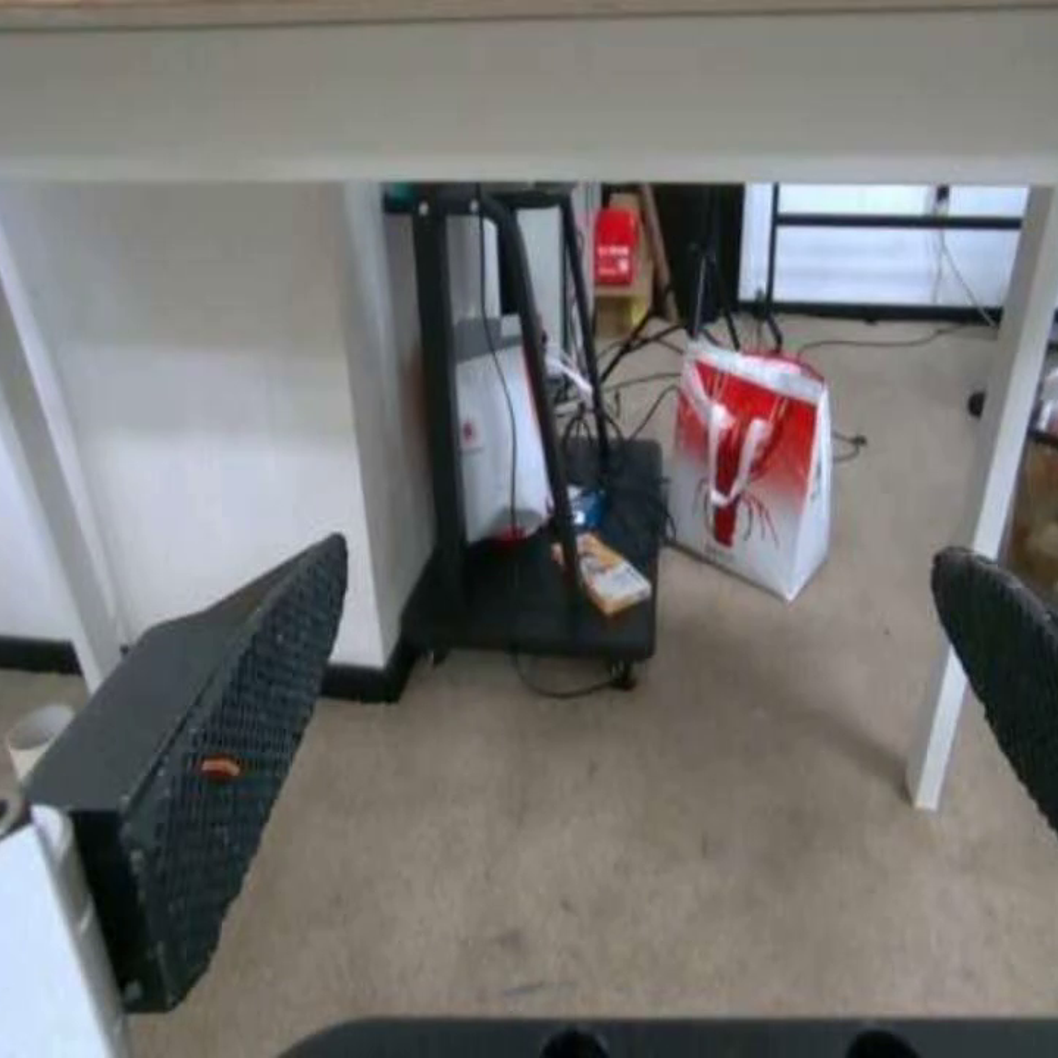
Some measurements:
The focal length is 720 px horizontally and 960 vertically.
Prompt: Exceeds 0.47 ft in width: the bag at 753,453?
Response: yes

